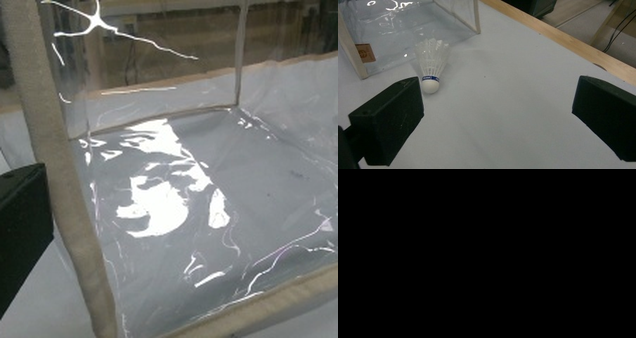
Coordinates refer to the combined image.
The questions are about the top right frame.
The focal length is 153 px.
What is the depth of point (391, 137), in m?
0.062
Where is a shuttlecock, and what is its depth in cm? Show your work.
Location: (431, 63)
Endpoints: (432, 38), (432, 93)
Apparent size = 93 - 38 = 55 px
Physical size: about 8.5 cm
Distance = focal length * physical size / apparent size = 153 * 8.5 / 55 = 23.6 cm
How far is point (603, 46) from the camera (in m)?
1.639
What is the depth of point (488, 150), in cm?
19.7
